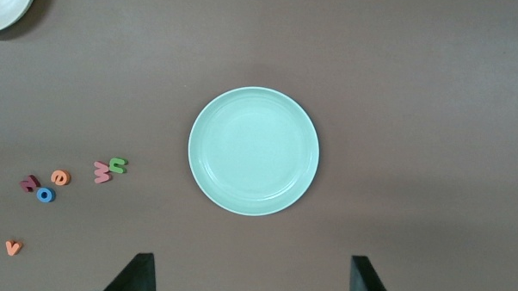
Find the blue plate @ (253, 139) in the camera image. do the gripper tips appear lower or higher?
Lower.
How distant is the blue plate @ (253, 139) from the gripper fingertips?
Approximately 0.366 m.
